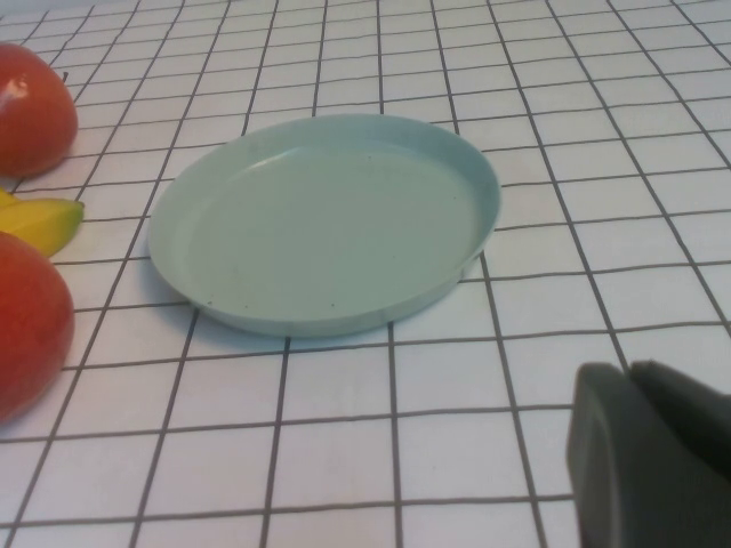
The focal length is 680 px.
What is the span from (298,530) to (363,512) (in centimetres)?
2.4

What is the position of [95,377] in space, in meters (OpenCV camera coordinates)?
(-0.118, 0.043, 0.313)

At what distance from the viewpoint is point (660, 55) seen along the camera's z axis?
51.3 cm

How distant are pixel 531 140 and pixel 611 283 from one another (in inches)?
5.48

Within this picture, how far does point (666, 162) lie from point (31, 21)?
24.75 inches

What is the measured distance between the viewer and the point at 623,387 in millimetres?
105

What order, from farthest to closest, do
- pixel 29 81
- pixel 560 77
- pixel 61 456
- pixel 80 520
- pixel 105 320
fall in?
1. pixel 560 77
2. pixel 29 81
3. pixel 105 320
4. pixel 61 456
5. pixel 80 520

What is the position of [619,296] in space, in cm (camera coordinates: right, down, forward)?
(12.4, 0.7, 32.4)

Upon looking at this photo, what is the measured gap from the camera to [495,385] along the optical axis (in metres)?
0.29

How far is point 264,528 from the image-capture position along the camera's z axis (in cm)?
24.9

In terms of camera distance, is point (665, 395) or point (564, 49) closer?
point (665, 395)

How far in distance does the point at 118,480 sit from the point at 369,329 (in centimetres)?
12.4

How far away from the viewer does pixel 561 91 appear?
1.588 feet

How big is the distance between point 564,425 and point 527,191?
0.547 feet

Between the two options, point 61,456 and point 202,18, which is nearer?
point 61,456

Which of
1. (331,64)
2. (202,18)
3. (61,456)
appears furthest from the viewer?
(202,18)

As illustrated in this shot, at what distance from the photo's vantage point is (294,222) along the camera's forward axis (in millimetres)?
385

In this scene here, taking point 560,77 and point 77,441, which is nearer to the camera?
point 77,441

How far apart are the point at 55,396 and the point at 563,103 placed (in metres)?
0.36

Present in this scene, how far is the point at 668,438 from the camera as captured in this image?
91mm

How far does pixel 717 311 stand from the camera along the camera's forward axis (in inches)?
12.27

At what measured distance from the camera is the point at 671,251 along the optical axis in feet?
1.13

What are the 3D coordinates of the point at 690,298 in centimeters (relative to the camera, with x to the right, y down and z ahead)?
(15.4, 0.8, 31.9)
